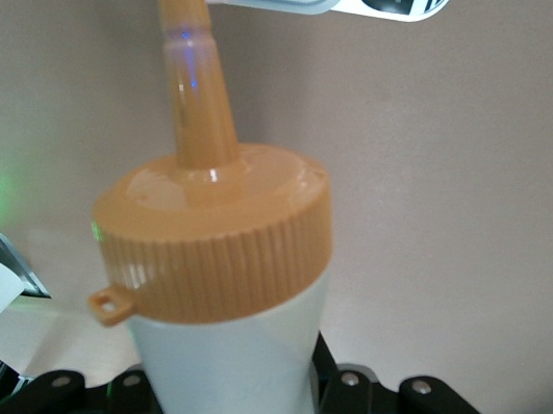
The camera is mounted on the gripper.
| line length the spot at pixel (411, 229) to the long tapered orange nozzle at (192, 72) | 25 cm |
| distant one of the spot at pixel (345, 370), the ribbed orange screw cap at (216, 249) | The spot at pixel (345, 370) |
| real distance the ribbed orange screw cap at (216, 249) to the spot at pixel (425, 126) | 26 cm |
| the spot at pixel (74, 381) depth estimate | 11 cm |
